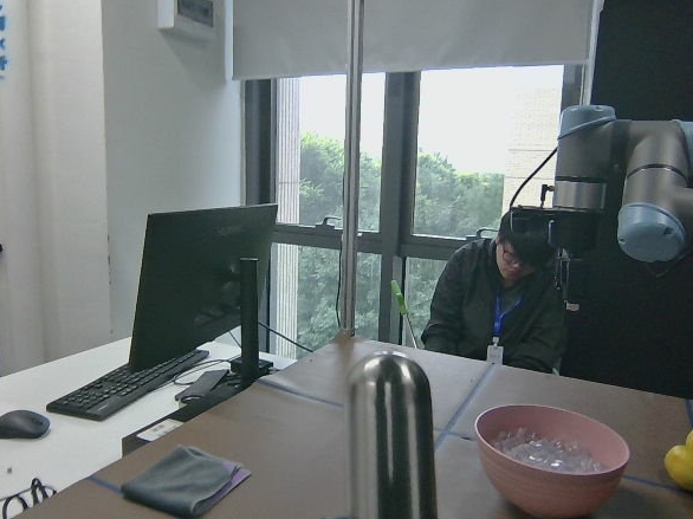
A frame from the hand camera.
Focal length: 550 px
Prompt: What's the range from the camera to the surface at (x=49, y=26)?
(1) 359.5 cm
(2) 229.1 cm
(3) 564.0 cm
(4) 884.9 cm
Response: (2) 229.1 cm

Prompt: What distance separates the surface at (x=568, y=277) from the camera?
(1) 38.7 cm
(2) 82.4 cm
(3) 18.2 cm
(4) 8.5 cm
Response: (2) 82.4 cm

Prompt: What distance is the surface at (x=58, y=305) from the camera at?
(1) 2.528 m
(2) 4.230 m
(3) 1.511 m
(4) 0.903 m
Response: (1) 2.528 m

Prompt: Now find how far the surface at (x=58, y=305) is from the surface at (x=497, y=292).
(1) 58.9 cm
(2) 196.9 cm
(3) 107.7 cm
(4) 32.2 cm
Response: (2) 196.9 cm

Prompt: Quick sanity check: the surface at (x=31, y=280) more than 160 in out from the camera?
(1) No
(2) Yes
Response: (1) No

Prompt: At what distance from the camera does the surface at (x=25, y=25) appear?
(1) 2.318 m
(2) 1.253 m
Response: (1) 2.318 m

